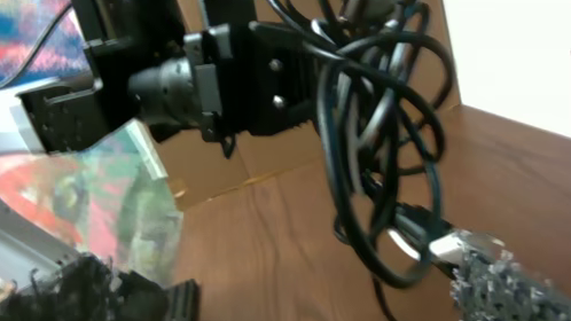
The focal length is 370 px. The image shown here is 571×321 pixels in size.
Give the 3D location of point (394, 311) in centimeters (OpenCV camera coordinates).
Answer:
(14.1, 19.4, 48.7)

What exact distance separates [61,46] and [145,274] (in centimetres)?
64.8

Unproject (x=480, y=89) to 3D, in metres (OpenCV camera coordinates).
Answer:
(0.477, -0.173, 0.919)

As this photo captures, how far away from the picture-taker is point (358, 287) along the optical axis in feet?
1.786

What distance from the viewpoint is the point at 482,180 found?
681 millimetres

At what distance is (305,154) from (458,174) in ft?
1.287

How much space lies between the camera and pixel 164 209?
1010mm

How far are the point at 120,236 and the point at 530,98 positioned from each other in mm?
1043

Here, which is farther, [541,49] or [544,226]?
[541,49]

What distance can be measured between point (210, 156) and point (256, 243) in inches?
12.77

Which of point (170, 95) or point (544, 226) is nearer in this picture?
point (170, 95)

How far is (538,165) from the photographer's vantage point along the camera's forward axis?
0.665m

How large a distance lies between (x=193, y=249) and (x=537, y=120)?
76.5 centimetres

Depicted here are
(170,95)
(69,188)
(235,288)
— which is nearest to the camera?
(170,95)

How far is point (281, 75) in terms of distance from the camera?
208 millimetres

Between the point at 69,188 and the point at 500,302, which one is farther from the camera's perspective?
the point at 69,188

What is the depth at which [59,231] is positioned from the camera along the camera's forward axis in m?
0.980

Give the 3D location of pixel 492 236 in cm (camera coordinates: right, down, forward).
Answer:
(29.9, 11.0, 54.9)

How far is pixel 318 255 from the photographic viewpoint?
643mm

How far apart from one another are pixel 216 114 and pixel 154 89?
7.5cm

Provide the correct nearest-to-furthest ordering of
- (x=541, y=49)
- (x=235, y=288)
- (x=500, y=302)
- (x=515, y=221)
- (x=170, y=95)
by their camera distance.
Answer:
(x=500, y=302) < (x=170, y=95) < (x=515, y=221) < (x=235, y=288) < (x=541, y=49)

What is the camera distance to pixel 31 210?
0.949m

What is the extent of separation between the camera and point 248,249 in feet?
2.384
